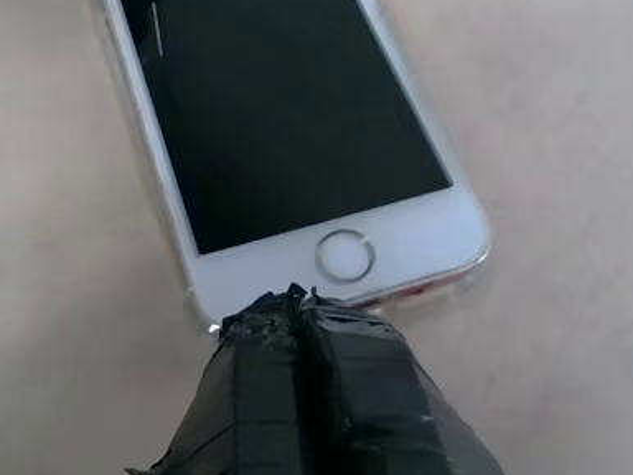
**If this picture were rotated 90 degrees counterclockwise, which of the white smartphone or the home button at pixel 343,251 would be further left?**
the white smartphone

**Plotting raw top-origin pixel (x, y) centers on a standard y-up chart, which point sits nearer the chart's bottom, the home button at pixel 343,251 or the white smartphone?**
the white smartphone

